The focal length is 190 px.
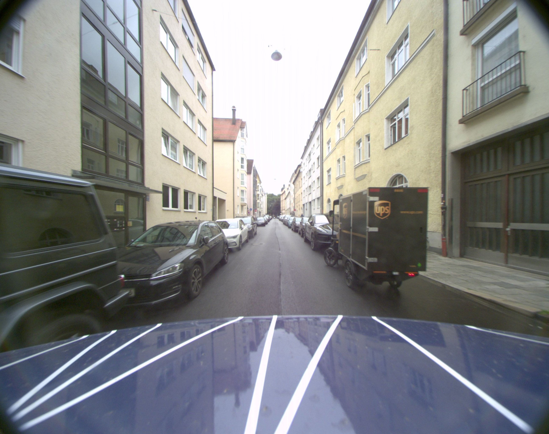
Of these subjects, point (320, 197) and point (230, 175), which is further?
point (230, 175)

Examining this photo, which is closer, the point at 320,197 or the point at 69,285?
the point at 69,285

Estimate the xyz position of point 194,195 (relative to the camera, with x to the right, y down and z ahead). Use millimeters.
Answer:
(-5705, -1640, 13570)

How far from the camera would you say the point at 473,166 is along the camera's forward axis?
20.8 feet

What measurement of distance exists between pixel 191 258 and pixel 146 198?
20.4ft

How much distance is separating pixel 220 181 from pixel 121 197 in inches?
795

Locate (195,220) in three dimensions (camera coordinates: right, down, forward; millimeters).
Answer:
(-4980, 70, 12005)

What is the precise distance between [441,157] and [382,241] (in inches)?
245

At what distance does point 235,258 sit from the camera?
791 centimetres

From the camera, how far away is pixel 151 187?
882 centimetres

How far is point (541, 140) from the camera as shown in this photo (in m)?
4.57

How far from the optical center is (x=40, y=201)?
1.59 m

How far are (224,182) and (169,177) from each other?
17573 mm

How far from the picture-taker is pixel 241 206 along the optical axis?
32.8 meters

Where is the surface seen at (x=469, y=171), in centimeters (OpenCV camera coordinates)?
(630, -156, 628)

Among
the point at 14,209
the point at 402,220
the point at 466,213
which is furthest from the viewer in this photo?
the point at 466,213

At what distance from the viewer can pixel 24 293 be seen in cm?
141

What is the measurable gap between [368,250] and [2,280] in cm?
379

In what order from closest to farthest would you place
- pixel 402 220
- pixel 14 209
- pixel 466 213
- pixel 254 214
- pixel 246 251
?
pixel 14 209 < pixel 402 220 < pixel 466 213 < pixel 246 251 < pixel 254 214

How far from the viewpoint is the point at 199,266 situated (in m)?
3.98

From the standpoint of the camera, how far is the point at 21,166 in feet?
14.2

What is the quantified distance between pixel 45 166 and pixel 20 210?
513cm

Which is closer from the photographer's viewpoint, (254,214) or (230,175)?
(230,175)
